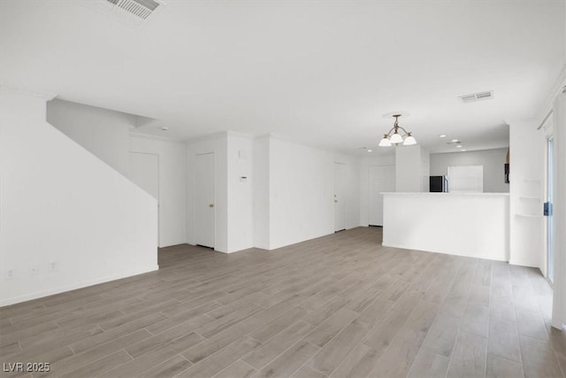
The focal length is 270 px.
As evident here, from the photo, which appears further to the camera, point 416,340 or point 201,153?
point 201,153

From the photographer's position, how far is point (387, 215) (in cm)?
646

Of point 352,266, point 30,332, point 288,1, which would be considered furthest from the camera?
point 352,266

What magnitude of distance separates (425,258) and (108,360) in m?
5.12

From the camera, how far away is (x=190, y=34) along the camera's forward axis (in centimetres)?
212

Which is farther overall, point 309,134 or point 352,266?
point 309,134

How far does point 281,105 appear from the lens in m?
3.94

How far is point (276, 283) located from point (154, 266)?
219cm

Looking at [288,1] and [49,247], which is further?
[49,247]

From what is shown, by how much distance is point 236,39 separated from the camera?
2191 millimetres

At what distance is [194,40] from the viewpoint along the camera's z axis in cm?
220

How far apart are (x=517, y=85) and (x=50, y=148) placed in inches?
228

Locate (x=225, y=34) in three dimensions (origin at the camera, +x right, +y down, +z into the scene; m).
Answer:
(-0.45, -1.20, 2.13)

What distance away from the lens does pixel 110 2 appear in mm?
1761

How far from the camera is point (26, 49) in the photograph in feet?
7.72

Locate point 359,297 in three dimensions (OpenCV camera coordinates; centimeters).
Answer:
(94, 133, 336)

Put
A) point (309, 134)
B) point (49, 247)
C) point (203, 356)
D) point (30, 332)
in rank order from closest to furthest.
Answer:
point (203, 356) → point (30, 332) → point (49, 247) → point (309, 134)

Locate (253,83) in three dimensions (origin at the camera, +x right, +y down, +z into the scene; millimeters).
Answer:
(-338, -1201, 3111)

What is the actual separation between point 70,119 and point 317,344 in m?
4.88

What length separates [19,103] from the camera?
329 cm

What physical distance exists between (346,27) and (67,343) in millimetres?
3489

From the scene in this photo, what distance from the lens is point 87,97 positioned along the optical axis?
3572 mm

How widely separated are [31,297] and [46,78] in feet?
8.52
